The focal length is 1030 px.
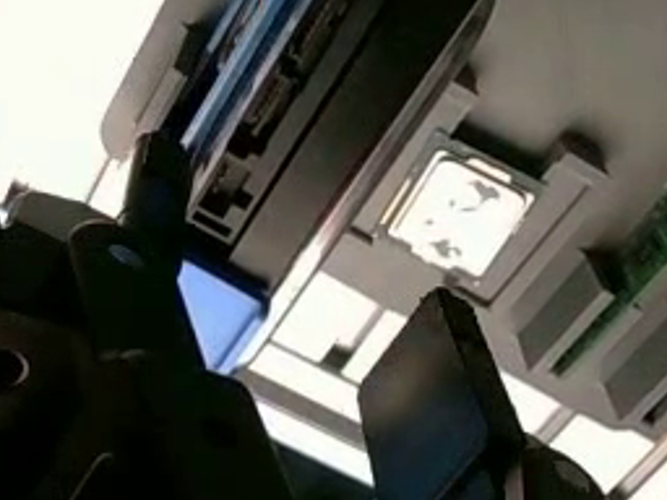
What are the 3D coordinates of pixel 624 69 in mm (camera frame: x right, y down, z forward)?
(80, -50, 305)

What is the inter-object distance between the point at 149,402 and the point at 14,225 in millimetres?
35

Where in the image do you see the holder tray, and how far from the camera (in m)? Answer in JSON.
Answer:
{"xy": [634, 66], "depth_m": 0.304}

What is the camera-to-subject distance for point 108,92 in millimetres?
312

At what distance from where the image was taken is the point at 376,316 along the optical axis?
35.0cm

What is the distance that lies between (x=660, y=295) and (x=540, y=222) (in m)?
0.051

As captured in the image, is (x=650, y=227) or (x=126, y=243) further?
(x=650, y=227)

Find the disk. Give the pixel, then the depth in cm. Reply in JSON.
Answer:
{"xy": [334, 14], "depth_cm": 14.9}

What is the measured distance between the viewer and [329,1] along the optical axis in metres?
0.149

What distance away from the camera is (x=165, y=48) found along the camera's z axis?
301 millimetres

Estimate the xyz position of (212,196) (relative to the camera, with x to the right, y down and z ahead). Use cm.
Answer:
(-1.9, -0.8, 16.0)

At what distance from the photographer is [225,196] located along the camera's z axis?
0.160 metres

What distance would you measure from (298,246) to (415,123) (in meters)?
0.026

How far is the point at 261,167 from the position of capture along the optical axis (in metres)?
0.158

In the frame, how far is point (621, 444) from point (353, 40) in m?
0.264

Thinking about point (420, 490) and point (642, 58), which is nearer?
point (420, 490)

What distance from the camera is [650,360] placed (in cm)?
33.5

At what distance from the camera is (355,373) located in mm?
361
